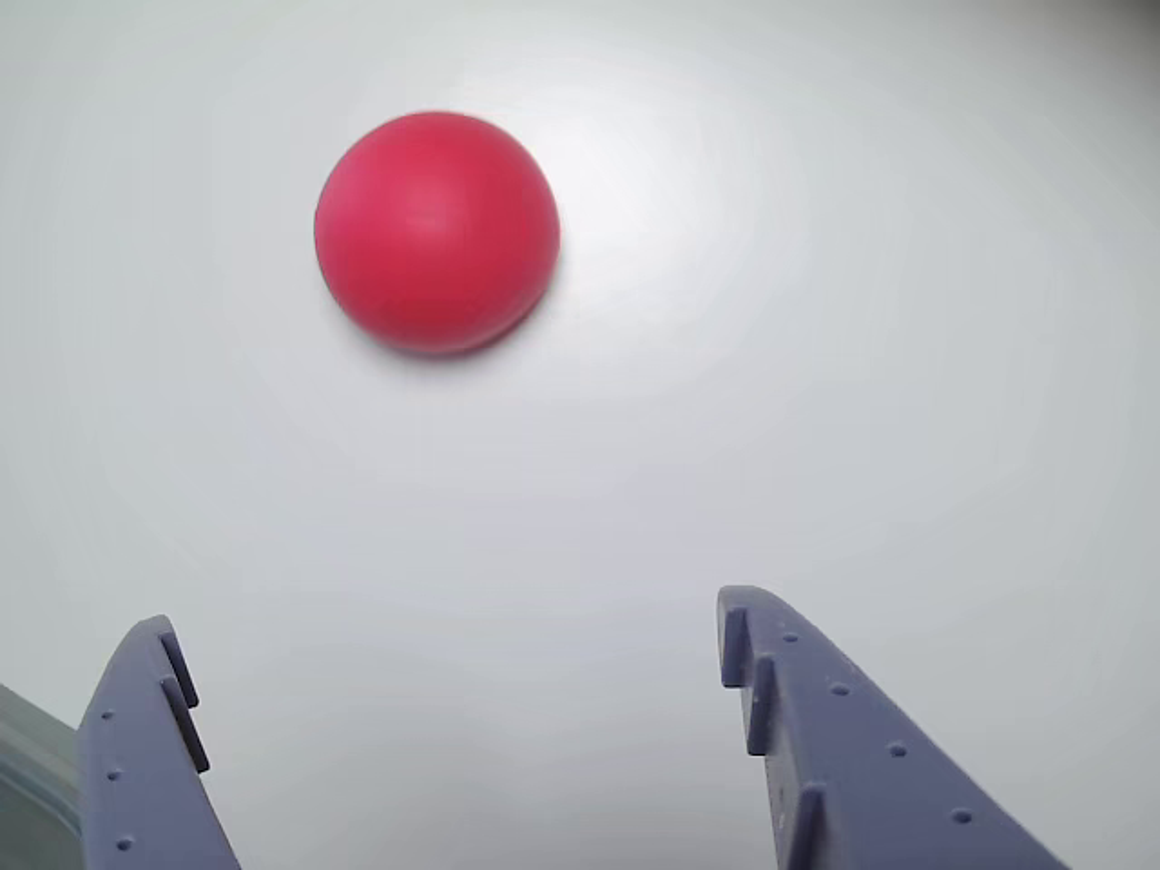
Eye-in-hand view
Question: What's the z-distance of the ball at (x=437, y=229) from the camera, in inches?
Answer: 8.3

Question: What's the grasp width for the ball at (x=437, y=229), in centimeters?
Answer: 5.7

